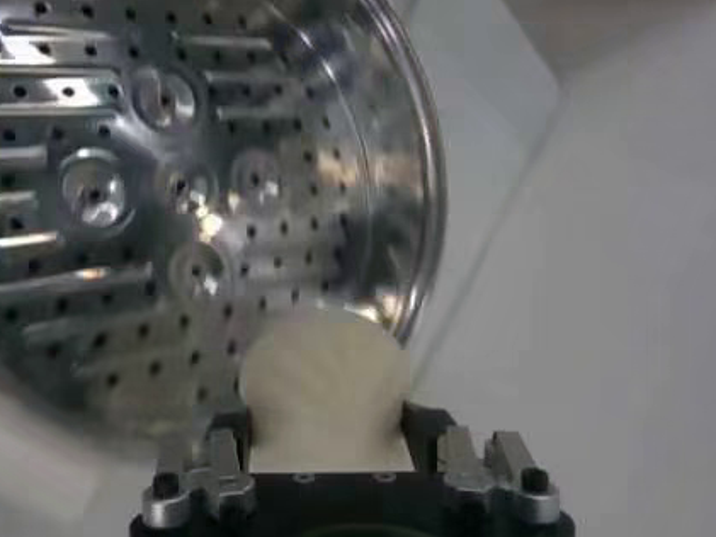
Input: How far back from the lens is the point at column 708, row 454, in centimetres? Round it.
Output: 39 cm.
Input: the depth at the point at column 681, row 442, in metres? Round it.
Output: Roughly 0.41 m.
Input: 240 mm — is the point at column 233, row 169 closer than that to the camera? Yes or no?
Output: no
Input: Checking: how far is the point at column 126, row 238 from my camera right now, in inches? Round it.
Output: Estimated at 12 in.
